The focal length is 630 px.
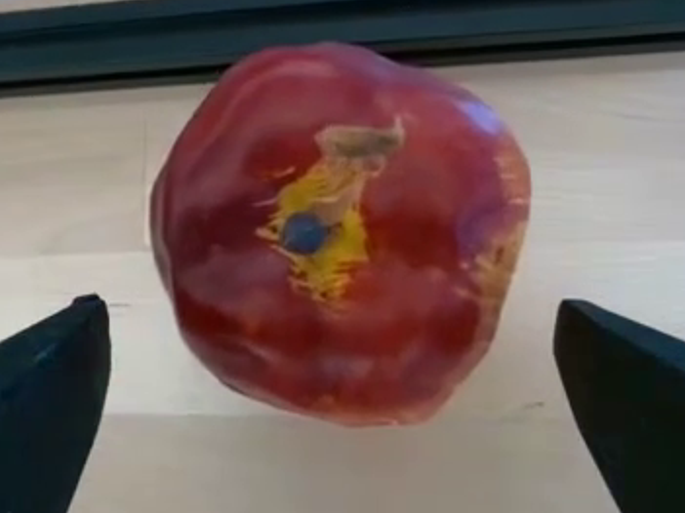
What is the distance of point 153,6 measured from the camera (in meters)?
0.18

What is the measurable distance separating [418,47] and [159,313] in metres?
0.11

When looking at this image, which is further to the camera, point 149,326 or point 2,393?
point 149,326

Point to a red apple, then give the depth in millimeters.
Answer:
[338,233], 100 millimeters

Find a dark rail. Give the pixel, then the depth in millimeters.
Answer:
(241, 16), 179 millimeters

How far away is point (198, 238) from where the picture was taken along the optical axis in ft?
0.34

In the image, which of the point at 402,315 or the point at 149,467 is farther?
the point at 149,467

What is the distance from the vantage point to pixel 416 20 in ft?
0.57

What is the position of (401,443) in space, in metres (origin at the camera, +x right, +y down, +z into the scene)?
(0.015, 0.050, 0.173)

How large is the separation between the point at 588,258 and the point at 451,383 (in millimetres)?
81

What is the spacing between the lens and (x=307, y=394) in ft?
0.36

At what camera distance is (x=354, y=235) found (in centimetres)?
10.0

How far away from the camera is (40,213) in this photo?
0.623ft

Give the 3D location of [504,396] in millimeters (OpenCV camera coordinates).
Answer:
(42, 37, 173)

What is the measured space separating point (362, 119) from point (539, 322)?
0.10 meters

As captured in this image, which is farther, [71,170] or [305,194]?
[71,170]

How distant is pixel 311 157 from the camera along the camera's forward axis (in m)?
0.10

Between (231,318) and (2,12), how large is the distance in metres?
0.15

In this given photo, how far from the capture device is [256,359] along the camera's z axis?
0.11 meters
